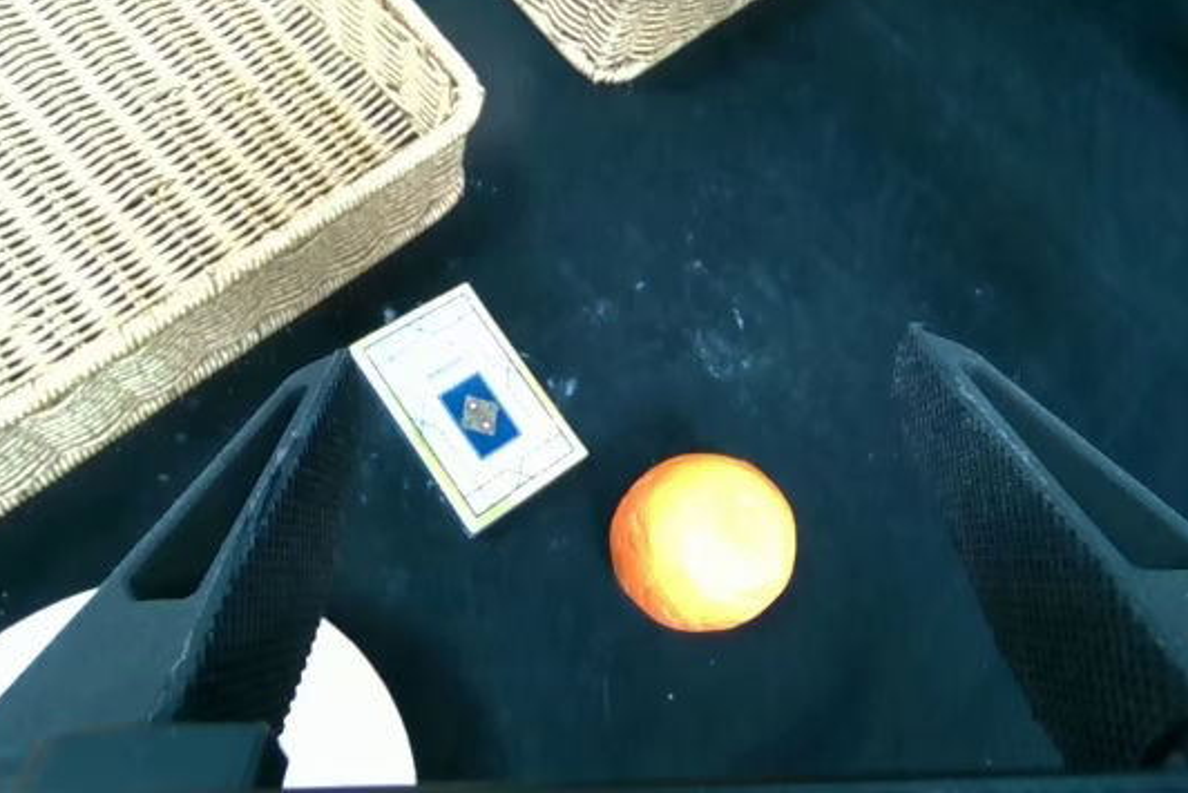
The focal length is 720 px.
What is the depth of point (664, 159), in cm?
38.9
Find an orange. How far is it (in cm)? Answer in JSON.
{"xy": [704, 523], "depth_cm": 26.2}
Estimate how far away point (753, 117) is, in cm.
41.3
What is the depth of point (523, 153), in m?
0.370
